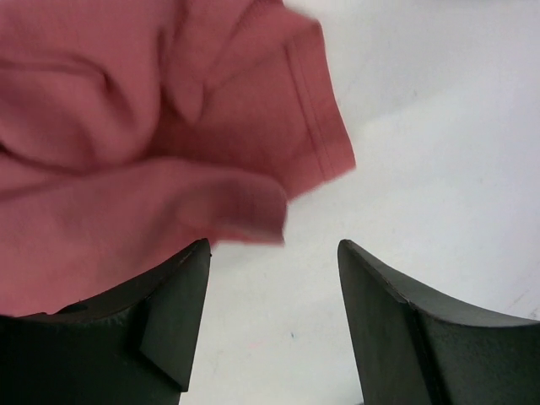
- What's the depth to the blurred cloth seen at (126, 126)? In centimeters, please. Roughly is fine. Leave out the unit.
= 14
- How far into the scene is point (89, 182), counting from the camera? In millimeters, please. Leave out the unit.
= 138
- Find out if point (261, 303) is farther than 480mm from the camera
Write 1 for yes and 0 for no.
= 0
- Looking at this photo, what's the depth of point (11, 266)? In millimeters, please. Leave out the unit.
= 134
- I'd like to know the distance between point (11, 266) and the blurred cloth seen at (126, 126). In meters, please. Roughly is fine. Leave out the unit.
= 0.07
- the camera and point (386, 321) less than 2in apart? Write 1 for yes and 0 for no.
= 0
